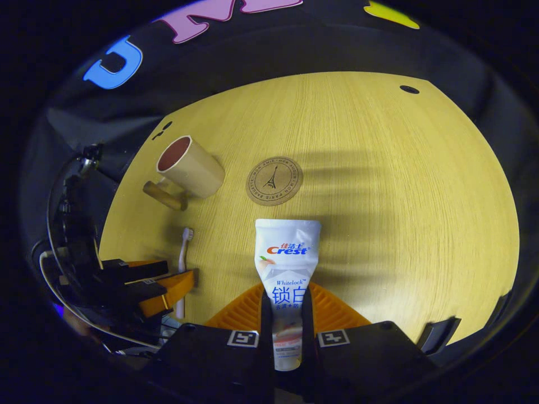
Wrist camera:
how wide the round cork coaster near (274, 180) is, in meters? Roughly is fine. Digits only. 0.09
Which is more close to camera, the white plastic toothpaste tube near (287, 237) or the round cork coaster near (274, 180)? white plastic toothpaste tube
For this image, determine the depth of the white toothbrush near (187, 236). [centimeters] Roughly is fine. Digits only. 28
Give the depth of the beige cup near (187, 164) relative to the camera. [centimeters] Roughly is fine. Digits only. 23
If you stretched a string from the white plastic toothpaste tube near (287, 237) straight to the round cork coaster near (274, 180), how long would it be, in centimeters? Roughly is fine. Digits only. 16
